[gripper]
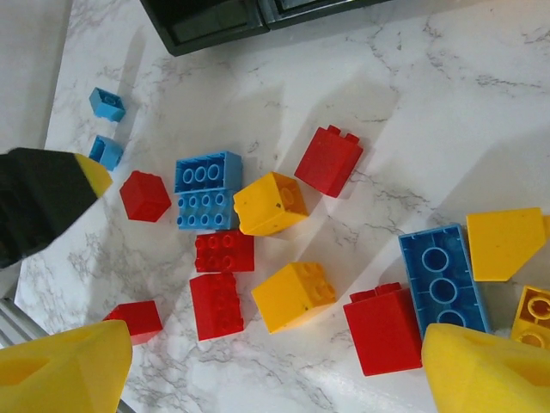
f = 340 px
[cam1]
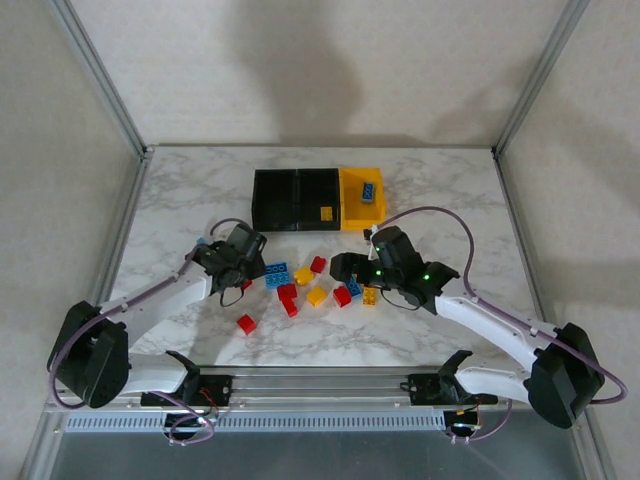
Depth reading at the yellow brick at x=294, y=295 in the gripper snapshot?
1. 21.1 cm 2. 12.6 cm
1
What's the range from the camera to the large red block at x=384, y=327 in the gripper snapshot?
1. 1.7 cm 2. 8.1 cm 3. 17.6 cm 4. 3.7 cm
3
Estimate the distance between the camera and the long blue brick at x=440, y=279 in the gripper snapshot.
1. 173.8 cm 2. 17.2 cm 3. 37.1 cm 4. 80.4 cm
2
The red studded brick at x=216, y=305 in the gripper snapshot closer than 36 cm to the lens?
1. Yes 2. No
1
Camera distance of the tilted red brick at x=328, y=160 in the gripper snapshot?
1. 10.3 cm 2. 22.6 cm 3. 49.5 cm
2
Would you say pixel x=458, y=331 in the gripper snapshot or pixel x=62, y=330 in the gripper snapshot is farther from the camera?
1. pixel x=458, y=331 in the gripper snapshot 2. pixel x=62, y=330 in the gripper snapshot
2
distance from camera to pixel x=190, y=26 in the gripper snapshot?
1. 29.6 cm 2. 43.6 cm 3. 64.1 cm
1
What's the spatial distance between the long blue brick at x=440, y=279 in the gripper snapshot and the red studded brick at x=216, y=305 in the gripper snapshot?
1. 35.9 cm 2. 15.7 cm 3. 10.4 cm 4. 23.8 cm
2
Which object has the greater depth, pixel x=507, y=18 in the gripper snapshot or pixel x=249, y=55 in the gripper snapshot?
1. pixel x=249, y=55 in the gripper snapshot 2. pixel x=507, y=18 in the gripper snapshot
1
